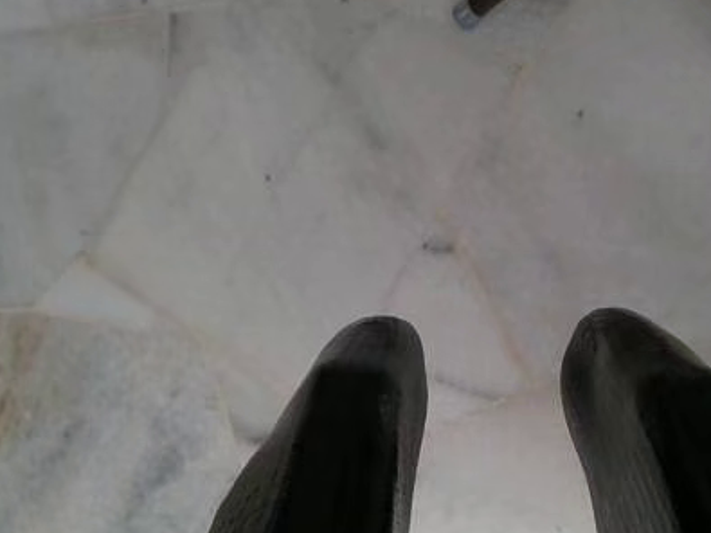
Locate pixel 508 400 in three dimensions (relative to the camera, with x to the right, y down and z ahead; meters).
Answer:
(0.145, 0.128, 0.682)

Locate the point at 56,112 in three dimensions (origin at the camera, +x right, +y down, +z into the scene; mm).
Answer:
(-342, -176, 897)

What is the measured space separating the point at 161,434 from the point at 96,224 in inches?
9.81

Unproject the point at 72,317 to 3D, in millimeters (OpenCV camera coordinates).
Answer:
(-315, 59, 863)

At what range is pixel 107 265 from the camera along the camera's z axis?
2.807ft

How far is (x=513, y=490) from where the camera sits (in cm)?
66.9

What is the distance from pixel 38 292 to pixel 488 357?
1.719 ft

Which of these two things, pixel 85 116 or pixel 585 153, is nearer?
pixel 585 153

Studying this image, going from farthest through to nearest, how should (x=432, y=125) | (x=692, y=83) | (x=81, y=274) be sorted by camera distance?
(x=81, y=274) > (x=432, y=125) > (x=692, y=83)

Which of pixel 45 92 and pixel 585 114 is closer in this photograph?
pixel 585 114

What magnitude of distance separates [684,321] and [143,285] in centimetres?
56.7

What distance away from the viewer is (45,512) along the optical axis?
2.790 feet

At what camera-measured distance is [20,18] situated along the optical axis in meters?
0.920

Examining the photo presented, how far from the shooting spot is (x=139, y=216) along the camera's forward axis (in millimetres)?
850

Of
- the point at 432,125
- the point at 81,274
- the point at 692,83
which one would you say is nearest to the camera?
the point at 692,83

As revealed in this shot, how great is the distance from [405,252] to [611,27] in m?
0.294

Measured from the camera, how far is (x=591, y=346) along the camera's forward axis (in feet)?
0.304

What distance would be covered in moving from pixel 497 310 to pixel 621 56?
0.270 m

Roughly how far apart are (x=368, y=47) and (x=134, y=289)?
0.365 m

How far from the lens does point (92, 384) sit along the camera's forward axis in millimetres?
844

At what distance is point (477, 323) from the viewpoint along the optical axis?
701 mm

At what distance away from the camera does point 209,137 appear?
83.2 centimetres

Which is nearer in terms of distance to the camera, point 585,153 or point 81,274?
point 585,153
